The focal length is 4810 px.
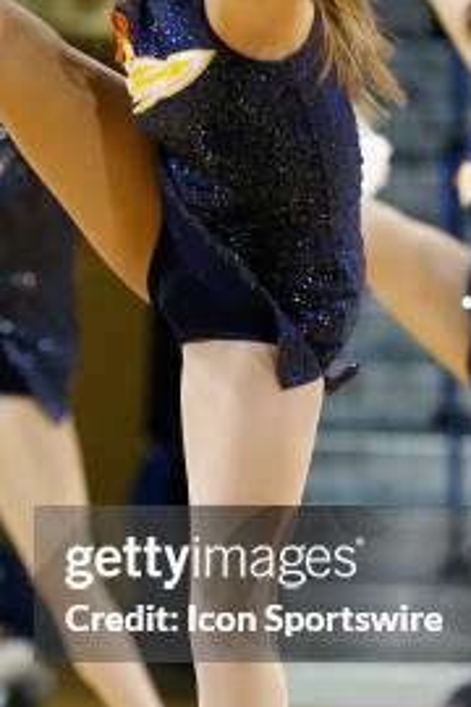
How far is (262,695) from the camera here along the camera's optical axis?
5772 millimetres

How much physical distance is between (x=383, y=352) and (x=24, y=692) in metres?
2.46

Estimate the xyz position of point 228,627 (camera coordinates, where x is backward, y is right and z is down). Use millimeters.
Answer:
(-5808, -8, 330)

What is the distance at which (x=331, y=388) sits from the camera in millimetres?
6178

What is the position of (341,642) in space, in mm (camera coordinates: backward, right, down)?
(-6631, 146, 398)

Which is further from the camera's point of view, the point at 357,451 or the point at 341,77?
the point at 357,451

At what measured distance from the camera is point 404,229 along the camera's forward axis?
793 centimetres

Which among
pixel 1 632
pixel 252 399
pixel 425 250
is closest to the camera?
pixel 252 399

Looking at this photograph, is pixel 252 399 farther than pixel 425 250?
No

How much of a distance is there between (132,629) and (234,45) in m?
1.12

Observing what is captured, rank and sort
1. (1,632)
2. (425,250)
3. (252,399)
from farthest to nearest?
1. (1,632)
2. (425,250)
3. (252,399)

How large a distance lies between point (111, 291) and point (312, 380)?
16.3 meters

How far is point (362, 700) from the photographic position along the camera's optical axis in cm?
1423

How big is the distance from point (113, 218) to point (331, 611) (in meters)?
0.67

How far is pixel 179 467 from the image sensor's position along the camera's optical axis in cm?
1419

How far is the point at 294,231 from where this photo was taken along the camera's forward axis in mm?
5869

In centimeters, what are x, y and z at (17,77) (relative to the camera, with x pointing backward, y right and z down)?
(-587, -27, -34)

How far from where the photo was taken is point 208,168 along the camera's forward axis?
19.1 ft

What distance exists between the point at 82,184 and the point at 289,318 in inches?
12.8

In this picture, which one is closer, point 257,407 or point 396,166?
point 257,407

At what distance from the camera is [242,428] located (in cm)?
577

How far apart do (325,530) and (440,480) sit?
8817mm

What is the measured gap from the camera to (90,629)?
7.31m
